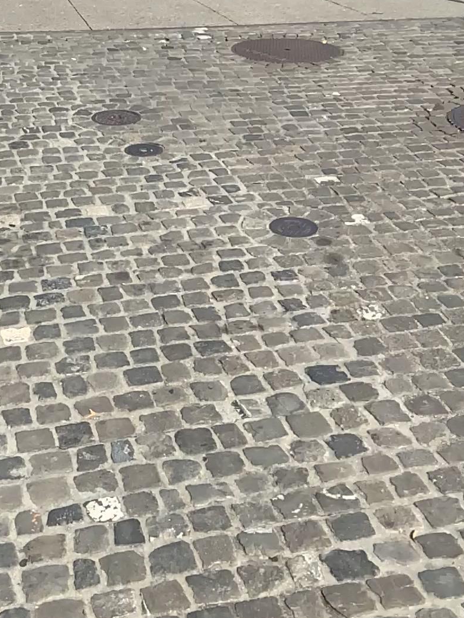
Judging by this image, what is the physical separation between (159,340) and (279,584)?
101 cm

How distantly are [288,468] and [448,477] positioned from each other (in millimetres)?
383

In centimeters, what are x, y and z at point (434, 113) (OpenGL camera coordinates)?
(104, 100, -488)

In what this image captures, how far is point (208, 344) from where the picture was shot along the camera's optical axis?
283cm

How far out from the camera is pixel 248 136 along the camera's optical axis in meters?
4.48

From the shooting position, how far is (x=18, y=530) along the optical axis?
2.11 metres

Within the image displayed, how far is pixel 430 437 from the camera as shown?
247cm

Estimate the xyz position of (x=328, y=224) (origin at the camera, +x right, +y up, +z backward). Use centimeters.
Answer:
(37, 32, -362)

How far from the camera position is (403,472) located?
234cm

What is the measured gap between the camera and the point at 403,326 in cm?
296

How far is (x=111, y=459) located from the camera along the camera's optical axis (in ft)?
7.70

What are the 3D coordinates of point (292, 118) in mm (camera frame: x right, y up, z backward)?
(304, 955, -4729)

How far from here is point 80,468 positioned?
2.31 meters

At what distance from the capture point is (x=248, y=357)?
2773mm
